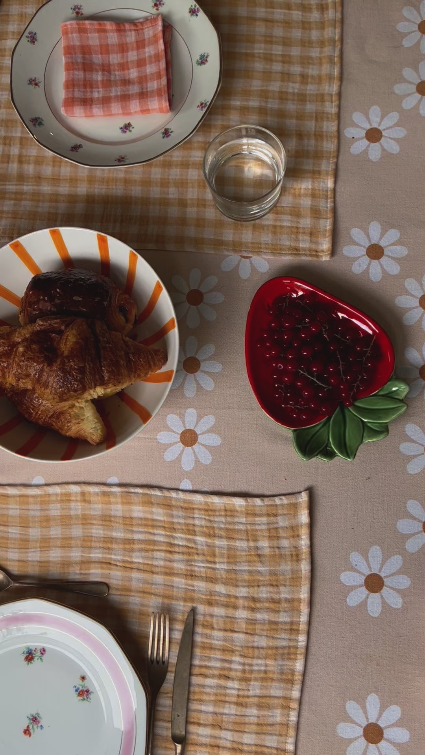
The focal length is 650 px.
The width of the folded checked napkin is 0.112 meters.
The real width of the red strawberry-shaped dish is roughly 0.147 meters.
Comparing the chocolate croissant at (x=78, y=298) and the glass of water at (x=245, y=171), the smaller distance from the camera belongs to the chocolate croissant.
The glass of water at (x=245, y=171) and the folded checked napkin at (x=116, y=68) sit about 0.175 meters from each other.
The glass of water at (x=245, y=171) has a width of 0.086 meters.
